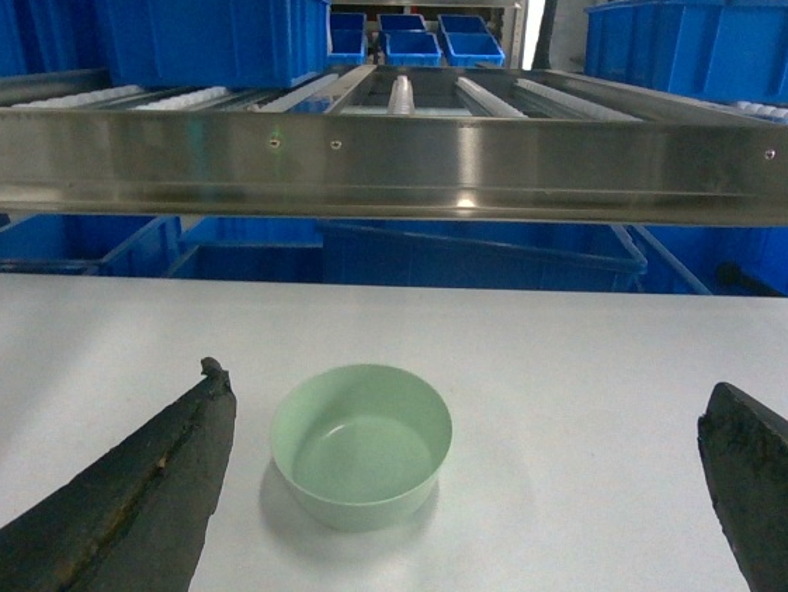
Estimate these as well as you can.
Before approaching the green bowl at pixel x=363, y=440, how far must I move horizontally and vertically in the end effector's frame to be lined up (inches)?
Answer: left 2.1, down 9.7
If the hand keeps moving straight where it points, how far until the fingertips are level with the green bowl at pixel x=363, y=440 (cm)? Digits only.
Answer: 21.4
